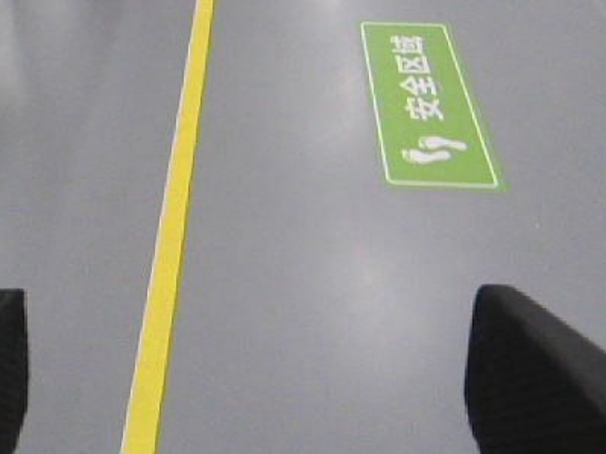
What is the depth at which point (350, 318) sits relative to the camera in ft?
4.762

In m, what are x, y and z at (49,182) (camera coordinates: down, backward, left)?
(-0.097, -1.648, 0.566)

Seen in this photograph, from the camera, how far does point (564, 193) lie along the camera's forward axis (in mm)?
1757

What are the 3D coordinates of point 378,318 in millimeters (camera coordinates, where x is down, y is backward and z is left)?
(170, -1458, -143)

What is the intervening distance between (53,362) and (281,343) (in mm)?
404

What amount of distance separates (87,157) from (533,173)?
1043 millimetres

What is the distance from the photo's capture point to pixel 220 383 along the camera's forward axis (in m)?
1.326

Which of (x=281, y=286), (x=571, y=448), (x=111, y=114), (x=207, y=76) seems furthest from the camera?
(x=207, y=76)

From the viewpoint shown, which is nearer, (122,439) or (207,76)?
(122,439)

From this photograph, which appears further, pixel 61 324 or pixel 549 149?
pixel 549 149

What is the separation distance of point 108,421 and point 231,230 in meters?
0.487

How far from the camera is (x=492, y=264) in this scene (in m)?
1.581

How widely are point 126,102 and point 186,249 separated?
54.6 cm

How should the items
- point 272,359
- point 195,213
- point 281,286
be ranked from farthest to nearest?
point 195,213
point 281,286
point 272,359

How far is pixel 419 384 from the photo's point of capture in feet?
4.462

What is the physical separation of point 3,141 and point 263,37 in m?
0.811

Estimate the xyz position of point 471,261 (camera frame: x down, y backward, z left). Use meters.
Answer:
(0.069, -1.580, -0.343)

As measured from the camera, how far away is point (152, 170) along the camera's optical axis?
5.584ft

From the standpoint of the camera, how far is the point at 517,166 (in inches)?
71.48

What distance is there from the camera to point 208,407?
129.1 centimetres

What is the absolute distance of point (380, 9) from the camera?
2.322 meters

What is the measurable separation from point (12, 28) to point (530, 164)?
147.3 centimetres

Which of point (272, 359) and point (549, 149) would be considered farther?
point (549, 149)
